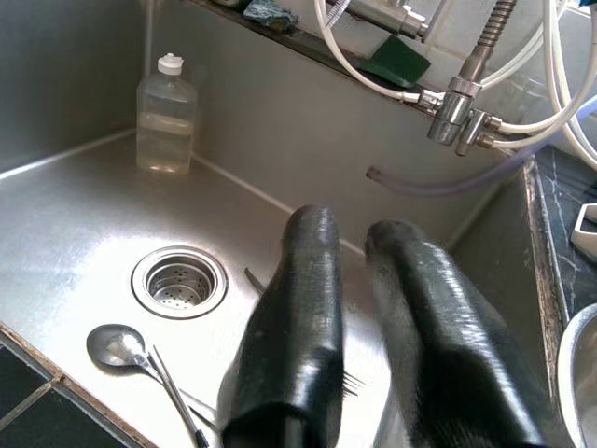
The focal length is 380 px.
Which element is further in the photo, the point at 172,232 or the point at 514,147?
the point at 172,232

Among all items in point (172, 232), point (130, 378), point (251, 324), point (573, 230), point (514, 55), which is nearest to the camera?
point (251, 324)

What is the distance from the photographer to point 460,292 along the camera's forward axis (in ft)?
0.213

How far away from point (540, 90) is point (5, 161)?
62.8 cm

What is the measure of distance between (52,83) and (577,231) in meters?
0.568

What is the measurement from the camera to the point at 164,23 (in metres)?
0.535

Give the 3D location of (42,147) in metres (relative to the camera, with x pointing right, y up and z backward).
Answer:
(-0.338, 0.093, -0.496)

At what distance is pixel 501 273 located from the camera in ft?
0.939

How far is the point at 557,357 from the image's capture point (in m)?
0.155

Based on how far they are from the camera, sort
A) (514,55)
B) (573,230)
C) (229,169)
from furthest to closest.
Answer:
(229,169) → (514,55) → (573,230)

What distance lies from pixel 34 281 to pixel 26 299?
0.071 feet

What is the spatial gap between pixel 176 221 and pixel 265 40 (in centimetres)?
26.5

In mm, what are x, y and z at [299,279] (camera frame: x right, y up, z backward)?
(0, -11, -67)

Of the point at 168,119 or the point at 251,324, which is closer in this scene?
the point at 251,324

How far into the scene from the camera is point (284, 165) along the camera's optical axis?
0.558m

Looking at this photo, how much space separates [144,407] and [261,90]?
0.401 metres

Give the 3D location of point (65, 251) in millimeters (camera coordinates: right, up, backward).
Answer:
(-263, -38, -424)

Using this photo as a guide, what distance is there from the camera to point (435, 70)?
466 millimetres

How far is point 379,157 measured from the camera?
483 mm

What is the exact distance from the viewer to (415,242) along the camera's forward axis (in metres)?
0.079

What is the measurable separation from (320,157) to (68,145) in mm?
357

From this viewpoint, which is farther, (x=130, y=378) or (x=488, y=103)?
(x=488, y=103)

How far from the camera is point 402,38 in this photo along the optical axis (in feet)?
1.529
